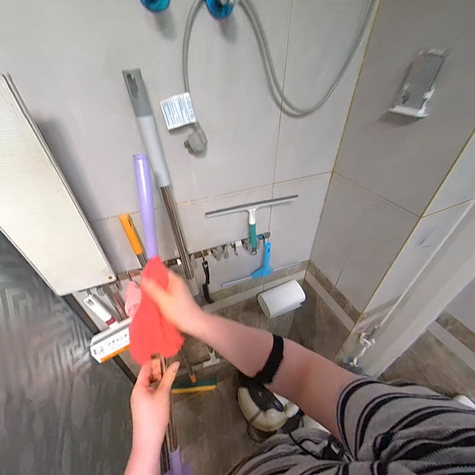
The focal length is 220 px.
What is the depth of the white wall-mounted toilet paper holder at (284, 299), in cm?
96.2
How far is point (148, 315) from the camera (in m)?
0.377
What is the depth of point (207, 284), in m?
0.773
